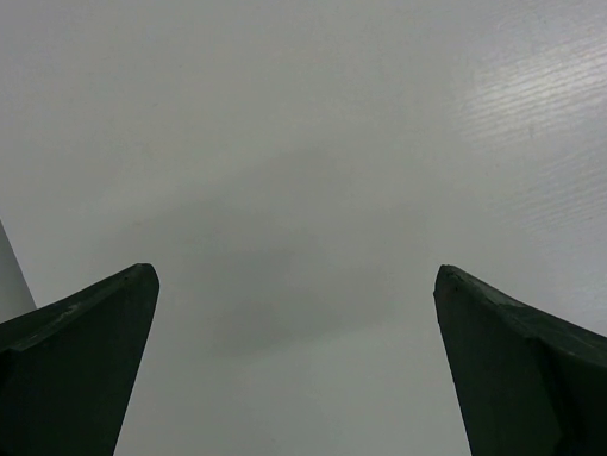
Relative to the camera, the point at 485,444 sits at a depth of 0.107 meters.
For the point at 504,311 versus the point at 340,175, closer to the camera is the point at 504,311.
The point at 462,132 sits 0.303 meters from the camera.
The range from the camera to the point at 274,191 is 0.340 meters.
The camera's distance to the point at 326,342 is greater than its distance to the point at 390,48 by 0.049 meters.
